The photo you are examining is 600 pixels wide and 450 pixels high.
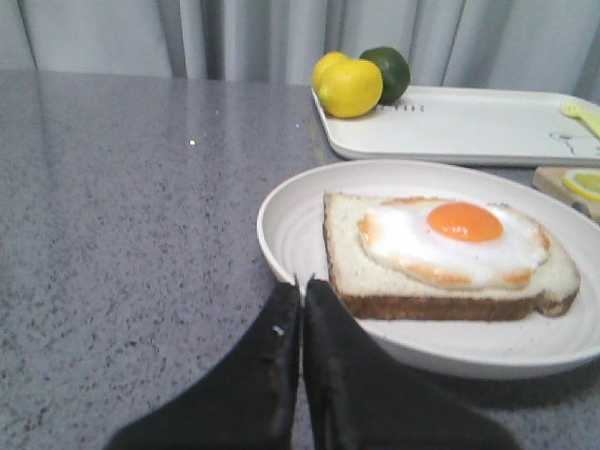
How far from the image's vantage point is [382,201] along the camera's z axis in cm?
29.9

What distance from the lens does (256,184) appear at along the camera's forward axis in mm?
364

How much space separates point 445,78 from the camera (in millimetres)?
717

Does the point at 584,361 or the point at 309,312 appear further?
the point at 584,361

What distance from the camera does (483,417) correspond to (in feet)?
0.202

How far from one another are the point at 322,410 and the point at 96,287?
0.191m

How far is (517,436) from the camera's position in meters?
0.174

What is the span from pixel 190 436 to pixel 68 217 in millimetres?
282

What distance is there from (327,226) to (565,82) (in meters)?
0.639

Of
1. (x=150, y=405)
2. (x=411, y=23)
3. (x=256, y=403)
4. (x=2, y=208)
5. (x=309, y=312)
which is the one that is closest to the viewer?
(x=256, y=403)

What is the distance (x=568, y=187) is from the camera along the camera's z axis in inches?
13.72

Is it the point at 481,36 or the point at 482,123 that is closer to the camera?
the point at 482,123

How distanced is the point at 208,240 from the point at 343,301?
0.103m

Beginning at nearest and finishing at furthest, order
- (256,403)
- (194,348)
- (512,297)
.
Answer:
(256,403) → (194,348) → (512,297)

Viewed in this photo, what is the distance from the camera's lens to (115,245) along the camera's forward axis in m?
0.274

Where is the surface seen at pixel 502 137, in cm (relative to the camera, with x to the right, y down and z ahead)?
(21.9, -7.3, 50.4)

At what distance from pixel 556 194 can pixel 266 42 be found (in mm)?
498

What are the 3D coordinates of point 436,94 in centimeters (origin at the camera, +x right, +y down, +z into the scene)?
(19.1, -15.4, 64.9)

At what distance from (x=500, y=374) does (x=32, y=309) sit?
20.9 centimetres

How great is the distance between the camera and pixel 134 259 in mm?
262

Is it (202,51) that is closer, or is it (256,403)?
(256,403)

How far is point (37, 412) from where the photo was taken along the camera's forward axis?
0.172 meters

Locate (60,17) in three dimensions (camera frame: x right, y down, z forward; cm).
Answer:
(-33.6, -26.1, 64.8)
